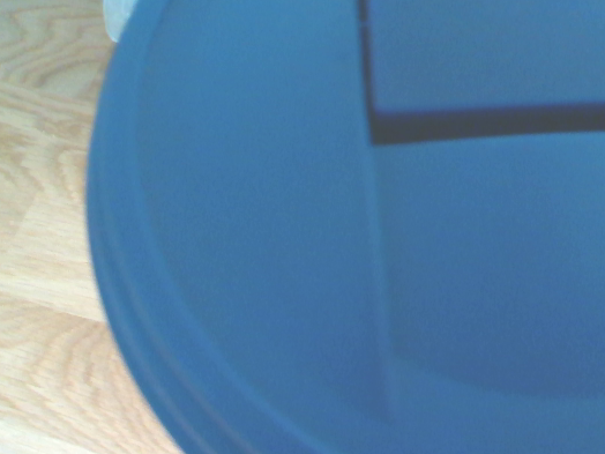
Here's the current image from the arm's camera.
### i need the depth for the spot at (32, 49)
Around 364 mm.

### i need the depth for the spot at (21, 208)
Around 332 mm.

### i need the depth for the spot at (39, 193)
Around 335 mm.

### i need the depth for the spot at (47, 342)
Around 309 mm.

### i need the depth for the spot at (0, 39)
Around 366 mm.

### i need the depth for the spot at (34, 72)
Around 359 mm.

